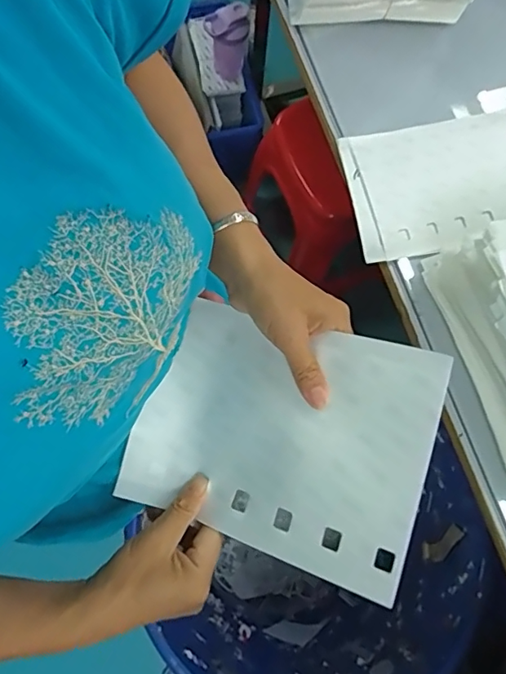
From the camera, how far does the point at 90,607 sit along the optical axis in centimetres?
34.0

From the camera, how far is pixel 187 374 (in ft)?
1.362

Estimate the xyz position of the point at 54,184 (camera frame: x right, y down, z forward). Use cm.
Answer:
(-9.0, -6.9, 22.9)

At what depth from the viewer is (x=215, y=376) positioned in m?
0.409

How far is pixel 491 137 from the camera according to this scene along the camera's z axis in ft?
2.093

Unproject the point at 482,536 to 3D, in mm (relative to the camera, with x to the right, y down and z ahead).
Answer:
(321, 278, 708)

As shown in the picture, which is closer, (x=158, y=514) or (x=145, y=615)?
(x=145, y=615)

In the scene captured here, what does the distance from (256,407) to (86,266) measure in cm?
18.5

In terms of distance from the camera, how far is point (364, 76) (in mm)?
721

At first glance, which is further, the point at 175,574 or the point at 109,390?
the point at 175,574

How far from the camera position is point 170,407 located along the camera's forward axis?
413mm

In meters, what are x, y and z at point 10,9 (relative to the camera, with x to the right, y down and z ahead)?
(-0.096, -0.130, 0.200)

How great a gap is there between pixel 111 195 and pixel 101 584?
26.2 centimetres

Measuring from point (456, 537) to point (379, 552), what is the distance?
1.749 ft

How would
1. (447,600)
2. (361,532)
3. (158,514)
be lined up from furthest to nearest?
1. (447,600)
2. (158,514)
3. (361,532)

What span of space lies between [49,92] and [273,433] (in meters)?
0.264

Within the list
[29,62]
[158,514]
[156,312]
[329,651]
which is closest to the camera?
[29,62]

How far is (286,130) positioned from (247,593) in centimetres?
92.7

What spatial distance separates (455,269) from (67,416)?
0.425 m

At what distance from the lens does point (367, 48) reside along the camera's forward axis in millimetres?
699

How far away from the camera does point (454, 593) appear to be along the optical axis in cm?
75.4

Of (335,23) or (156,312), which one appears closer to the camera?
(156,312)

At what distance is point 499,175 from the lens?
63.1 cm
